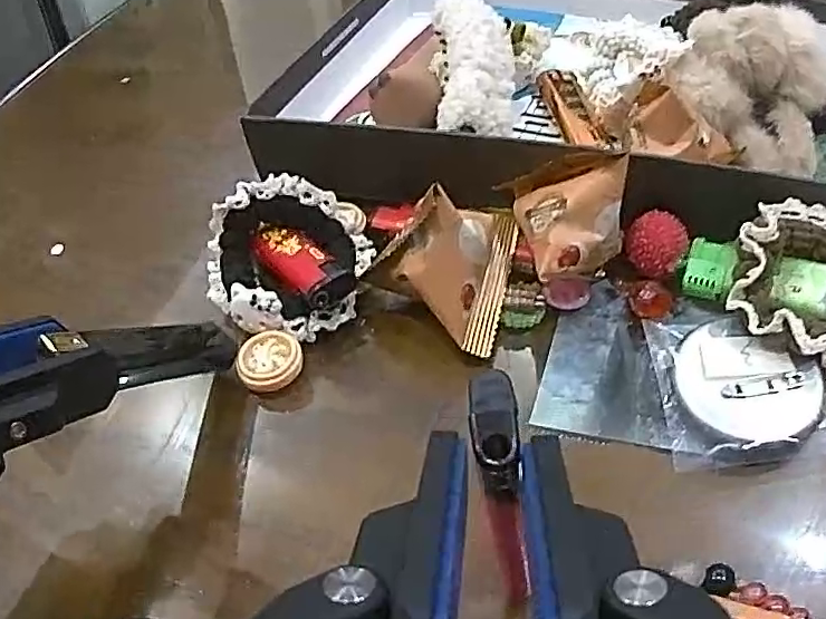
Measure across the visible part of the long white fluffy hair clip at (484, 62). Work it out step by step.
Actual span ≈ 3.1 cm
Edge pixels: (446, 64), (514, 61)
Span in the image = √((514 − 446)² + (64 − 61)²) = 68 px
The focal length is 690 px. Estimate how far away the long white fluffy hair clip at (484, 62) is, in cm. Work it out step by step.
Distance = focal length × actual span ÷ span in the image = 690 × 3.1 ÷ 68 = 31.5 cm
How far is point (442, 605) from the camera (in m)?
0.080
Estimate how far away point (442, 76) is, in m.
0.313
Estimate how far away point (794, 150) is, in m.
0.273
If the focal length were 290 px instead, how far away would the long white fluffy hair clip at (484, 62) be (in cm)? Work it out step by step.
Distance = focal length × actual span ÷ span in the image = 290 × 3.1 ÷ 68 = 13.2 cm
